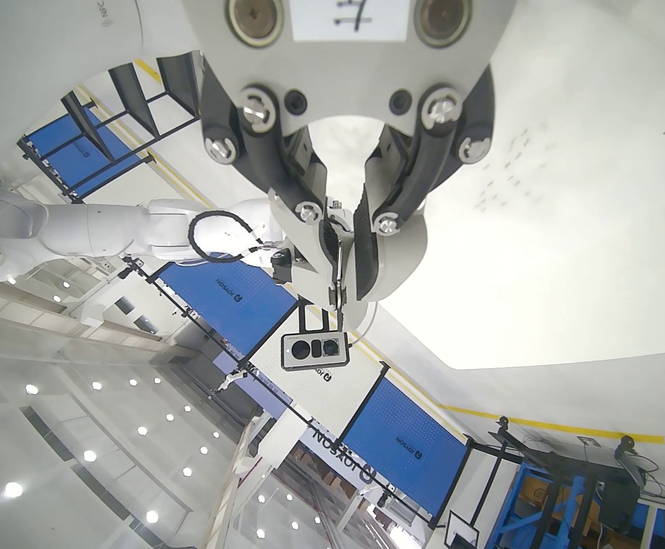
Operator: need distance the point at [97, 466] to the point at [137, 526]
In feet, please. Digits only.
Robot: 3.3
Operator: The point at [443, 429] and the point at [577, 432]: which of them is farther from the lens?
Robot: point at [443, 429]
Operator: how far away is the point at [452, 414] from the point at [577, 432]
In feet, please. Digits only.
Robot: 4.7
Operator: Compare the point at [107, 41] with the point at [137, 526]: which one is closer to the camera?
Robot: point at [107, 41]
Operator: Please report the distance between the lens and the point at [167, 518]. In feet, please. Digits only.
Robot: 10.6
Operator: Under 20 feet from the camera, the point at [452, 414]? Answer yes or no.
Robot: Yes
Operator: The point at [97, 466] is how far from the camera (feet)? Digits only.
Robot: 10.1
